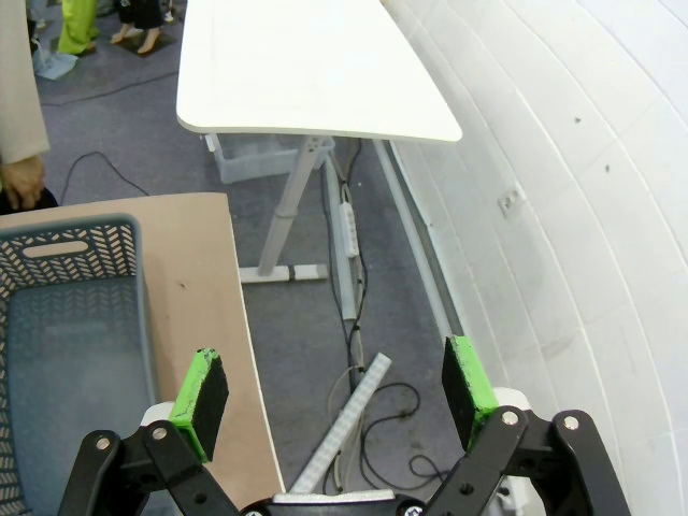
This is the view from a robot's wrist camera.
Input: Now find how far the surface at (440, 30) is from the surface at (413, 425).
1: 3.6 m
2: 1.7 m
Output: 2
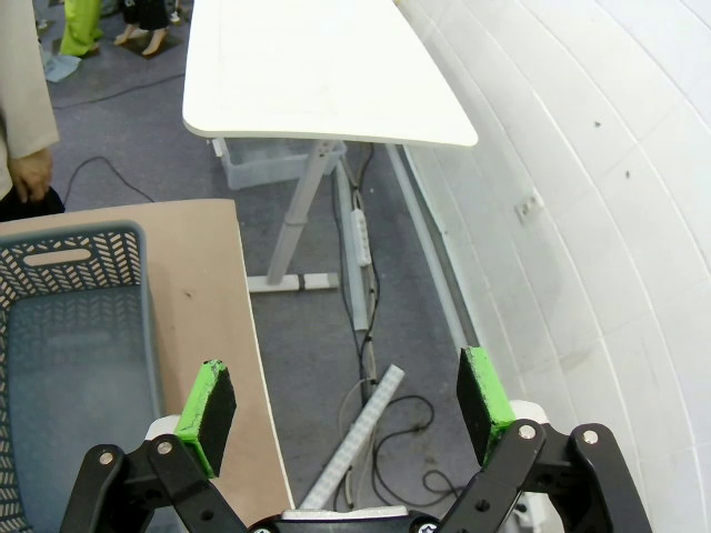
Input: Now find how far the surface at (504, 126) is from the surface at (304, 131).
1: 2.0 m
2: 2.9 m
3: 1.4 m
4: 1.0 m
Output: 4
